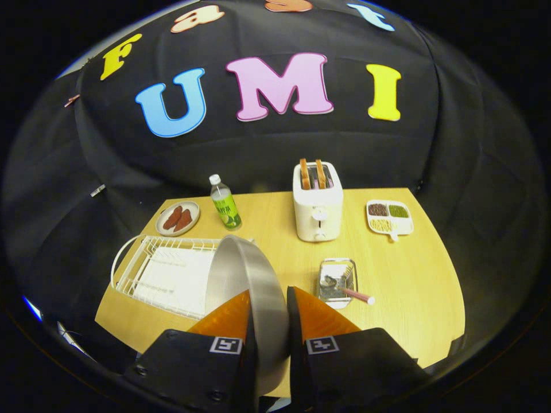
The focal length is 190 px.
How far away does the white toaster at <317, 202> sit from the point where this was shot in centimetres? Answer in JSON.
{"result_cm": 41.6}
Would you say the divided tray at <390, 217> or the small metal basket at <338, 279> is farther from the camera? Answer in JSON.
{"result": "divided tray"}
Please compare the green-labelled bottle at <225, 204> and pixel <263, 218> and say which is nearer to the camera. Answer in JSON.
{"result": "green-labelled bottle at <225, 204>"}
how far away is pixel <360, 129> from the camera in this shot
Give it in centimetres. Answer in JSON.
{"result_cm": 60.7}
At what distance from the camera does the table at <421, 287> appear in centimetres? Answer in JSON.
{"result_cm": 31.0}
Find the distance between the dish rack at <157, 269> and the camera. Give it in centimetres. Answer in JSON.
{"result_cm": 47.3}
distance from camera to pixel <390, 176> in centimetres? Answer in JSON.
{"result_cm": 74.0}
